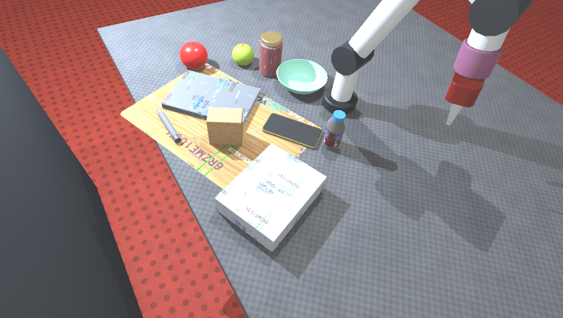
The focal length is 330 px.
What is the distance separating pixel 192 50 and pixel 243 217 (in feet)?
1.861

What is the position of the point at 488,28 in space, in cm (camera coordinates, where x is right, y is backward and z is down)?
(36.5, -57.4, -23.0)

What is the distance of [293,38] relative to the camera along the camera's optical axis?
1.176 m

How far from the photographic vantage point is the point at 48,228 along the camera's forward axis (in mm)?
708

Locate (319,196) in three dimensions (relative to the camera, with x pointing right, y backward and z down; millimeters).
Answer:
(91, -773, 89)

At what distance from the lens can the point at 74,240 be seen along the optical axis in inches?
33.63

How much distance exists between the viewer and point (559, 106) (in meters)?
1.055

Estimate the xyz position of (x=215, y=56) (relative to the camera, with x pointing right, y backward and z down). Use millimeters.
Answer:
(-218, -1075, -339)

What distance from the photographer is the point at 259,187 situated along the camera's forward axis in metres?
0.711

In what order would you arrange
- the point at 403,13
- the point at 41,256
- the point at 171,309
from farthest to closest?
the point at 171,309 > the point at 403,13 > the point at 41,256

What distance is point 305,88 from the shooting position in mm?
1005

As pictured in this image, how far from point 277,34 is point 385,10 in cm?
36.0

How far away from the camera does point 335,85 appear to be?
0.908 metres

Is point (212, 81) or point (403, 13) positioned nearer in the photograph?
point (403, 13)

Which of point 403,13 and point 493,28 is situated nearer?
point 493,28

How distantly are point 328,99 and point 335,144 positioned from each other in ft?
0.528

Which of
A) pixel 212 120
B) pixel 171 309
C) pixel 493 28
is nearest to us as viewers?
pixel 493 28

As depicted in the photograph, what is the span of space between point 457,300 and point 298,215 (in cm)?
35.7

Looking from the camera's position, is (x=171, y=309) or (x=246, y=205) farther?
(x=171, y=309)

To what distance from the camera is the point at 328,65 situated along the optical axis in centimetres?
109.4

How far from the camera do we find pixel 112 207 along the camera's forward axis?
5.227 feet

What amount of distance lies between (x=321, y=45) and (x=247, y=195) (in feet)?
2.313

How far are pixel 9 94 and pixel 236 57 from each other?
623 millimetres
